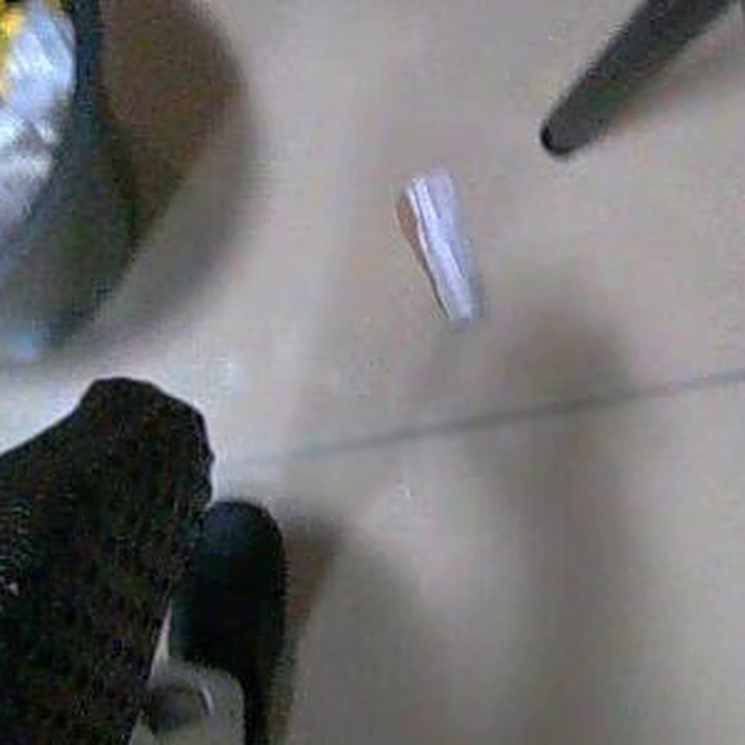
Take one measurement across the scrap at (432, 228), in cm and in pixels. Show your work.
True span: about 9.1 cm
Edge pixels: (420, 178), (456, 320)
Span in the image = sqrt((456 - 420)^2 + (320 - 178)^2) = 146 px
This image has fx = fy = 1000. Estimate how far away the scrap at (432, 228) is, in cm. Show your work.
Distance from the camera = focal length * true span / span in the image = 1000 * 9.1 / 146 = 62.3 cm
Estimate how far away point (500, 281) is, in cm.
63.8
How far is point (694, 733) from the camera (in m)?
0.629
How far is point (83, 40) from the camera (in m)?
0.384
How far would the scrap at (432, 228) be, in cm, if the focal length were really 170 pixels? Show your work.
Distance from the camera = focal length * true span / span in the image = 170 * 9.1 / 146 = 10.6 cm
